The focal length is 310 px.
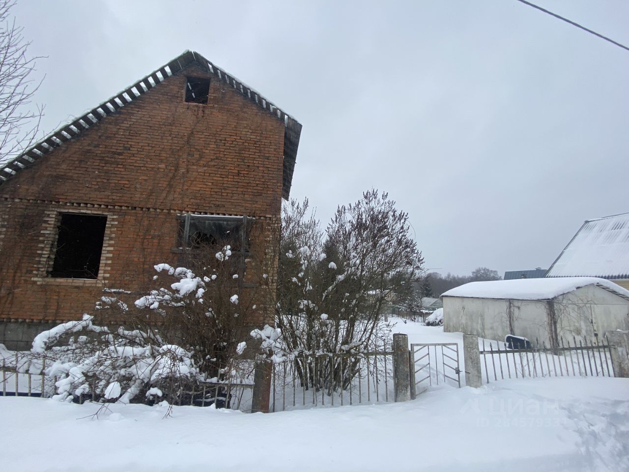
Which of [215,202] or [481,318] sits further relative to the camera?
[481,318]

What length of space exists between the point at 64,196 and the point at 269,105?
5.10m

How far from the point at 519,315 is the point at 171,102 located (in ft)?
50.5

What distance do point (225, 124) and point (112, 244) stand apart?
3.81 meters

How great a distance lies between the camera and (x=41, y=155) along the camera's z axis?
699 cm

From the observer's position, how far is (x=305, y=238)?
25.4 feet

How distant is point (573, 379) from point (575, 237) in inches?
1058

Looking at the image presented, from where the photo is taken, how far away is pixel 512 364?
844 centimetres

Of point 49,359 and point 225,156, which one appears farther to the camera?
point 225,156

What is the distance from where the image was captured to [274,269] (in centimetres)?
643

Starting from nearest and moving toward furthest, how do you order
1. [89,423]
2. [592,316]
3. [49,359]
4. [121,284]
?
1. [89,423]
2. [49,359]
3. [121,284]
4. [592,316]

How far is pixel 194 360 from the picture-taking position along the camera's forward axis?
4.89m

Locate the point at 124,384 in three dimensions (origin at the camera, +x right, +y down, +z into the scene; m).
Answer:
(-2.59, 2.02, 4.27)

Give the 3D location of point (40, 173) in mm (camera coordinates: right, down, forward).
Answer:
(-6094, -1391, 6957)

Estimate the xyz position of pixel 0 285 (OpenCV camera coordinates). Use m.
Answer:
(-6.45, 1.02, 6.45)

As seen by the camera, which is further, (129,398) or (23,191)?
(23,191)

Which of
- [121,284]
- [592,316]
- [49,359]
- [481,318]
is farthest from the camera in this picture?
[481,318]

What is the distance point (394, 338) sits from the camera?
586cm

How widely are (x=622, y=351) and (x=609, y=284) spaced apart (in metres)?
8.00

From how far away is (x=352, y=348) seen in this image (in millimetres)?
6199

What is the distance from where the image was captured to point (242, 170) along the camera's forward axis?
296 inches

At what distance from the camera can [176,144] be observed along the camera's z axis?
24.7 feet

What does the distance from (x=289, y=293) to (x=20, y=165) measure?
6490 millimetres
